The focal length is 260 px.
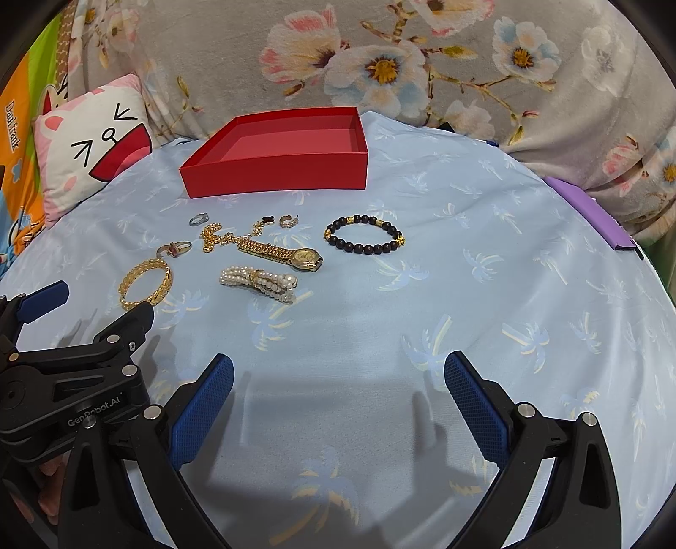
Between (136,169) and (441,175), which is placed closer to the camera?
(441,175)

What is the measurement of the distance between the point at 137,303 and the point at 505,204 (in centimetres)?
44.4

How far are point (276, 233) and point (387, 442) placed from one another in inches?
7.80

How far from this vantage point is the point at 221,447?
10.6cm

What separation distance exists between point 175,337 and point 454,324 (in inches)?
7.64

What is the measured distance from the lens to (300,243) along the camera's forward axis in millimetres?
228

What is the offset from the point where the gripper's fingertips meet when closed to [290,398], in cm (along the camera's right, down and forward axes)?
(-2.8, 2.6, 0.1)

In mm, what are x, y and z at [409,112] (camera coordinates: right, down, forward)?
(156, -387, 481)

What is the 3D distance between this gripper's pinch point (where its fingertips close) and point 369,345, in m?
0.032

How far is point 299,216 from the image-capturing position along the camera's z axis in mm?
261

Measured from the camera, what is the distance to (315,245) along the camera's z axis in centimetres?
22.8

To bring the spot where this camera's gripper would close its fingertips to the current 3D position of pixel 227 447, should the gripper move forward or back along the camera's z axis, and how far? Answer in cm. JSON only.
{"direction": "back", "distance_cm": 2.3}

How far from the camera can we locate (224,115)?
507mm

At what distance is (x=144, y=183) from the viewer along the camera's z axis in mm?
369

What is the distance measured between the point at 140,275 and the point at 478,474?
30.0cm

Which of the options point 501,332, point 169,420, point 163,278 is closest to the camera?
point 169,420

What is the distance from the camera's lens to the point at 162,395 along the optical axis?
12.2 centimetres

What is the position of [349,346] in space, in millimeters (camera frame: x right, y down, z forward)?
(6, 38, 155)

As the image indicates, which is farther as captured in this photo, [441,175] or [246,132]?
[246,132]

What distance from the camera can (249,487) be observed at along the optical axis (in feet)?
0.304

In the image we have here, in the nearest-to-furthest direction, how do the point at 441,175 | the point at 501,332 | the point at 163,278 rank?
the point at 501,332 → the point at 163,278 → the point at 441,175

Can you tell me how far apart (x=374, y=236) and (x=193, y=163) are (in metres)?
0.279

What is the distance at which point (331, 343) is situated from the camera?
0.516 feet

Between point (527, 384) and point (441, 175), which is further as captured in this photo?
point (441, 175)

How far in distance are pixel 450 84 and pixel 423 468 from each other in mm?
625

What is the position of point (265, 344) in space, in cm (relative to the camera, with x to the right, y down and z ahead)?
(-4.7, 3.8, 15.5)

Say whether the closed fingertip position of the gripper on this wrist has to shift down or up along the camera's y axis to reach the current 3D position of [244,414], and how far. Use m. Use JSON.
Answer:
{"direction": "down", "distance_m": 0.033}
